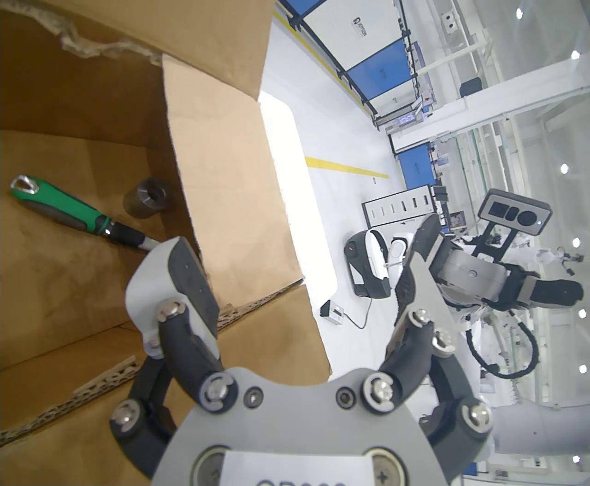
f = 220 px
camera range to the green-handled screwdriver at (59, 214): 19.9 cm
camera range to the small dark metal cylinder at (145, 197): 24.9 cm
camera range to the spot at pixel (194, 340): 7.1 cm
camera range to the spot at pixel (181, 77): 18.2 cm
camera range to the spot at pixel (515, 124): 465.1 cm
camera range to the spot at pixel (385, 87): 390.3 cm
